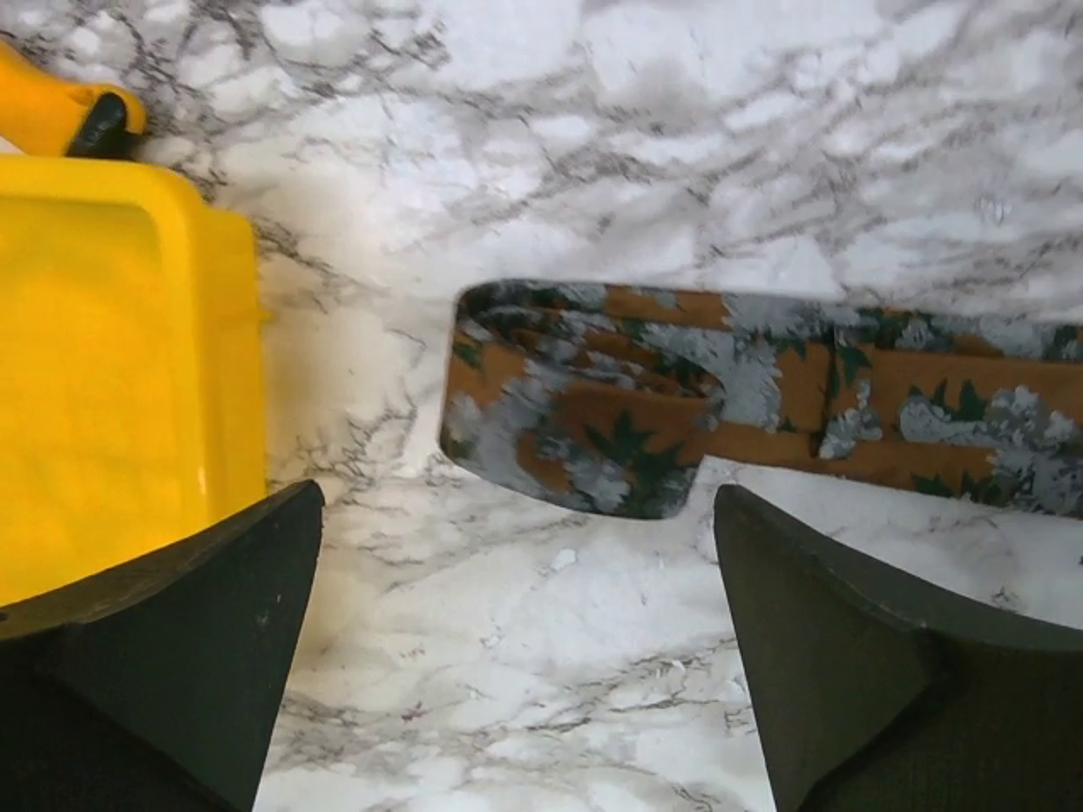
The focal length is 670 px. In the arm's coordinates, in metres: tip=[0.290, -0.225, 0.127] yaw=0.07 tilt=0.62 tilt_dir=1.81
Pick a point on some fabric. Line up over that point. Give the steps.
Fabric: at (593, 393)
Going straight down, the gripper lands at: (546, 428)
Gap right in the image ≈ 0.015 m
Gap up in the image ≈ 0.012 m
Image right, in the arm's axes = (cos(yaw), sin(yaw)) = (cos(0.07), sin(0.07)) = (0.998, 0.070)
Image up, in the arm's axes = (-sin(yaw), cos(yaw)) = (-0.070, 0.998)
Move = gap right × image right + gap up × image up = 0.015 × (0.998, 0.070) + 0.012 × (-0.070, 0.998) = (0.014, 0.013) m
Goal = tip + move = (0.290, -0.225) + (0.014, 0.013) = (0.304, -0.212) m
Distance to move = √(0.014² + 0.013²) = 0.019 m
Lined up to begin with (within 0.02 m)? 0.019 < 0.02, so yes
